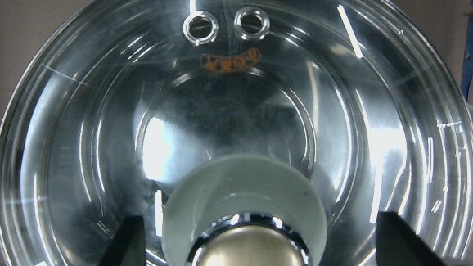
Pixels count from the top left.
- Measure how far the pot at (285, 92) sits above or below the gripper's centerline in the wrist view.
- Shift 41 mm up to line up.
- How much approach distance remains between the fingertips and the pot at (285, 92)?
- 121 mm ahead.
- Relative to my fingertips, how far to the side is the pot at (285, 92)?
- Estimate: 28 mm to the right.
